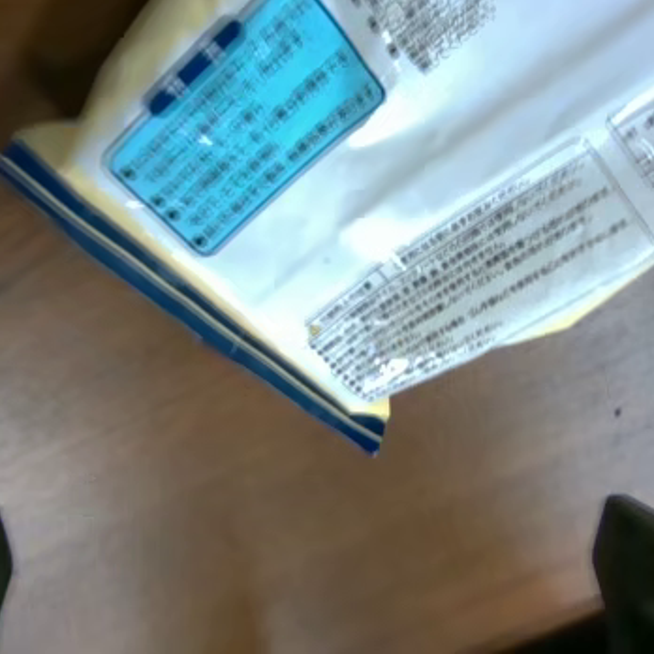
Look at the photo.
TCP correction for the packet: 2 cm right / 4 cm up
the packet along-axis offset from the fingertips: 7 cm
